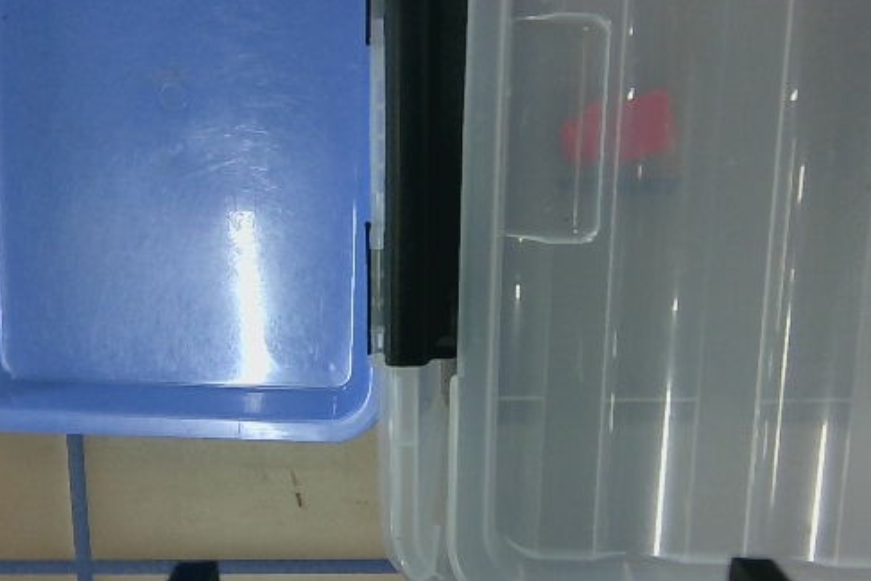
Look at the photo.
I need to point straight at the blue tray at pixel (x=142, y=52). How much left/right, how much up/down? Measure in centimeters. Use signs: + is right and up.
Answer:
(-16.9, 14.8)
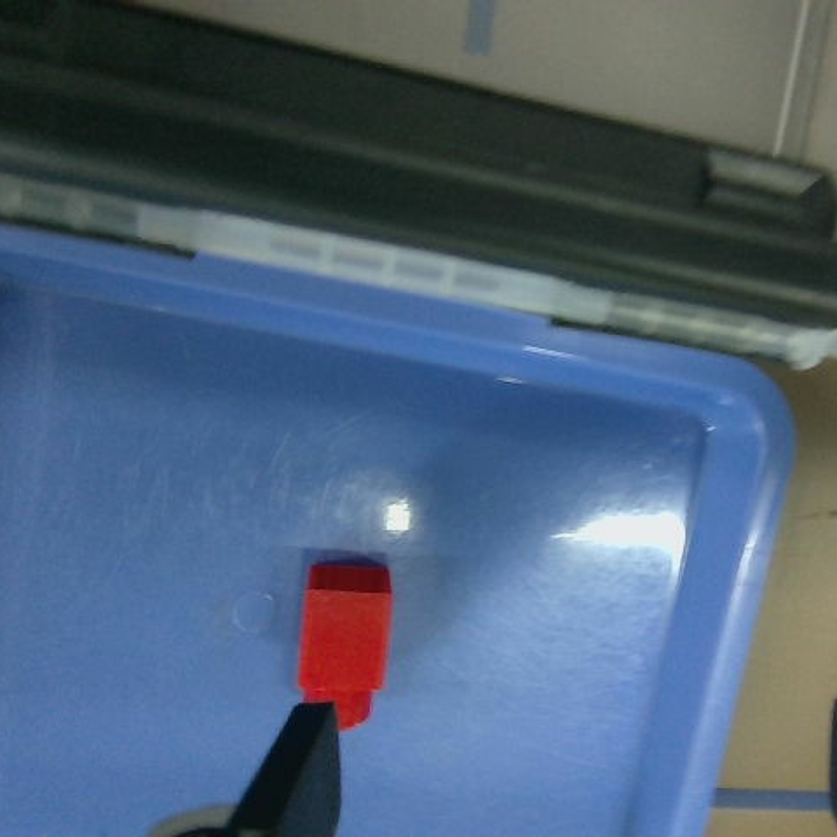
I need to point straight at the blue tray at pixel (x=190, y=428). How much left/right, how much up/down? Measure in centimeters. Count right and up as positive.
Answer:
(-13.8, 4.0)
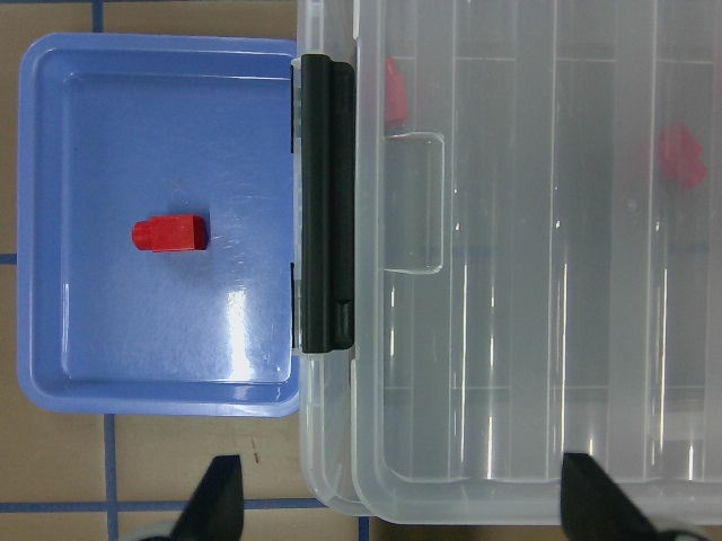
I need to point straight at the blue tray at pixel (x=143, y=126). How much left/right, how much up/down? Measure in centimeters. Count right and up as positive.
Answer:
(-21.5, 15.7)
